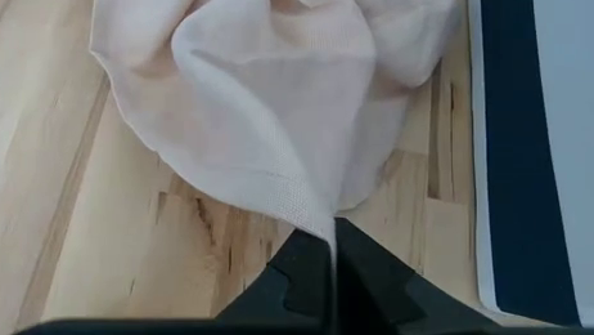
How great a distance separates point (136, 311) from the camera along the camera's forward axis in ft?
0.77

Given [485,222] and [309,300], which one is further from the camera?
[485,222]

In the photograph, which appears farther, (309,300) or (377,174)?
(377,174)

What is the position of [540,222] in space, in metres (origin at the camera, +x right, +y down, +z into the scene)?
(0.131, 0.029, 0.226)

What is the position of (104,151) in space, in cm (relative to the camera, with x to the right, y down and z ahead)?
(-11.7, -1.0, 25.0)

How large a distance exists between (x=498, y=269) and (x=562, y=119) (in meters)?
0.10

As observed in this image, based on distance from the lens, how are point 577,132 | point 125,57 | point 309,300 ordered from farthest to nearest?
point 125,57
point 577,132
point 309,300

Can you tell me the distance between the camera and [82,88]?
0.26 meters

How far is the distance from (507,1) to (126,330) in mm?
314

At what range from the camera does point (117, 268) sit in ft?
0.77

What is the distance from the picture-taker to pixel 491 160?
27.9cm

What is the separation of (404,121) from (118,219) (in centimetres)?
20.4

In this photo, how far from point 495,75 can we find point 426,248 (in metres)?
0.13

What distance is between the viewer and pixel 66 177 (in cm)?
24.1

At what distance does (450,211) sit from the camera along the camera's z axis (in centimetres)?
29.9

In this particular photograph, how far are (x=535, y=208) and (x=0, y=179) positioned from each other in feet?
0.98

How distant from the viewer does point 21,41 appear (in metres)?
0.25

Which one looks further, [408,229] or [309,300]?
[408,229]

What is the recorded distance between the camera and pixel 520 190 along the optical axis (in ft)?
0.81

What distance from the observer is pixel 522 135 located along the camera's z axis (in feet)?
0.81

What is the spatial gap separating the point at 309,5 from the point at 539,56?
0.463ft

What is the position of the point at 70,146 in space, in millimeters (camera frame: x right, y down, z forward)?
(-136, -13, 245)

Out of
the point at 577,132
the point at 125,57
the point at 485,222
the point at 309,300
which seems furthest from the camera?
the point at 485,222
